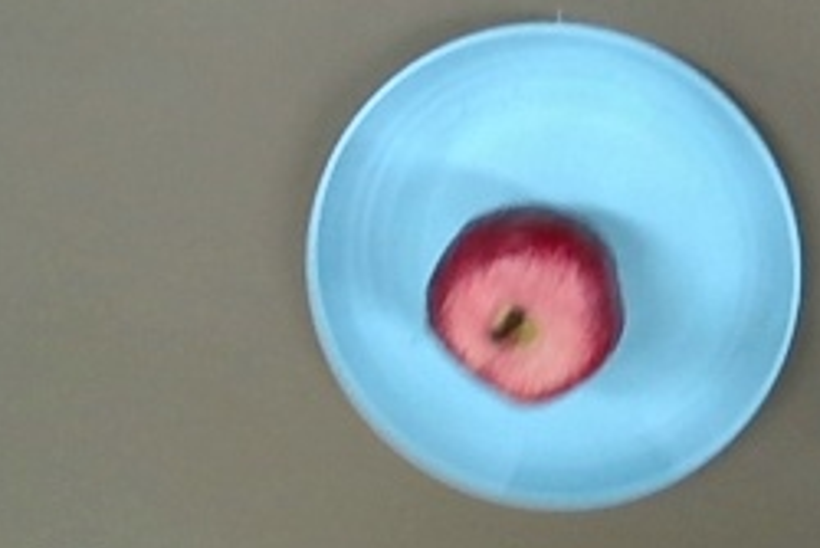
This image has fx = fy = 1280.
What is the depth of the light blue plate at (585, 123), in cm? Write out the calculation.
Real span ≈ 19.9 cm
Edge pixels: (306, 265), (798, 265)
Span in pixels = 798 - 306 = 492 px
Distance from the camera = focal length · real span / span in pixels = 1280 · 19.9 / 492 = 51.8 cm
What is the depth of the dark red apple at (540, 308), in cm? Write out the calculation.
Real span ≈ 6.8 cm
Edge pixels: (452, 242), (604, 356)
Span in pixels = √((604 - 452)² + (356 - 242)²) = 190 px
Distance from the camera = focal length · real span / span in pixels = 1280 · 6.8 / 190 = 45.8 cm
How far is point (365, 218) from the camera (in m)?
0.529
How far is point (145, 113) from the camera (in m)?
0.544
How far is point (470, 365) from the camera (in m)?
0.465
